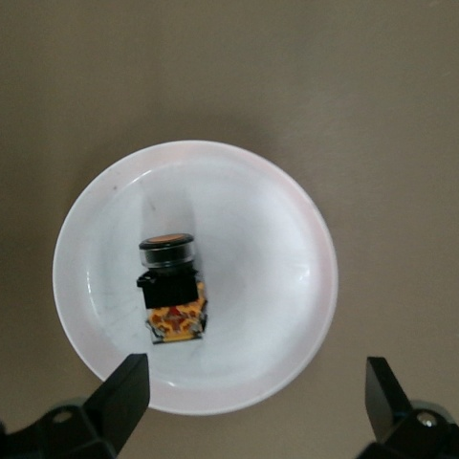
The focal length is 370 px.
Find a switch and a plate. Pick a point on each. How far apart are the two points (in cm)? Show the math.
Switch: at (172, 284), depth ≈ 23.0 cm
Plate: at (264, 239), depth ≈ 25.5 cm
Difference across the image ≈ 6.2 cm
Depth difference = 25.5 - 23.0 = 2.5 cm
Straight-line distance = sqrt(difference across the image^2 + depth difference^2) = sqrt(6.2^2 + 2.5^2) = 6.7 cm
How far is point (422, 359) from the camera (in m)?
0.280
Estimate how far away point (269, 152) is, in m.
0.255
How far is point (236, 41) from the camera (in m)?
0.244
